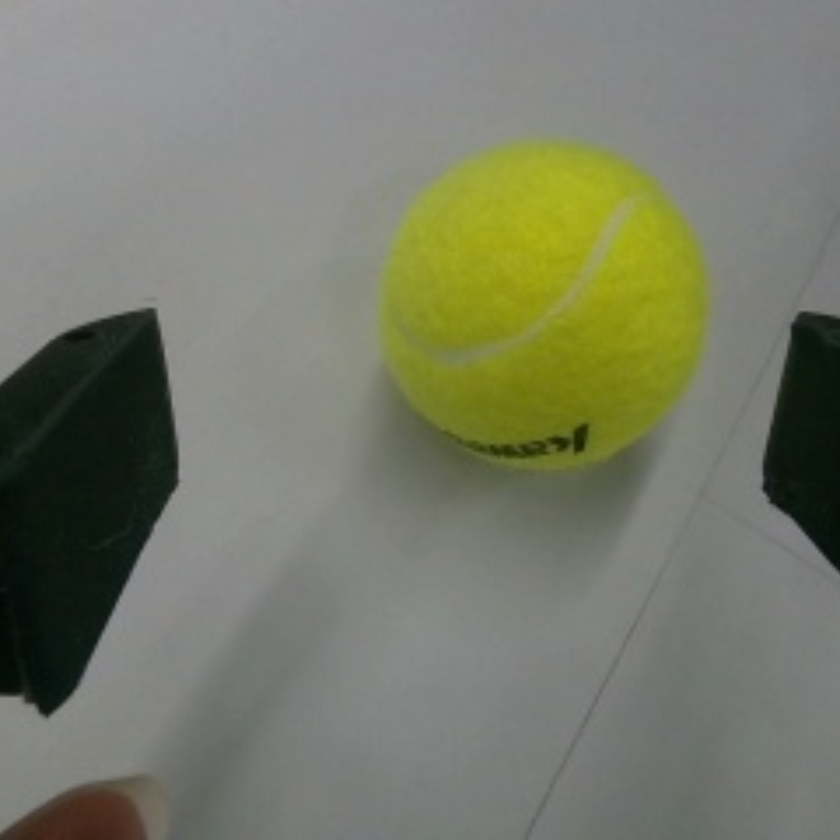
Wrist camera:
A gripper closing on the ball at <544, 302> needs an opening of about 6 cm.
The camera is separated from the ball at <544, 302> by 13 cm.
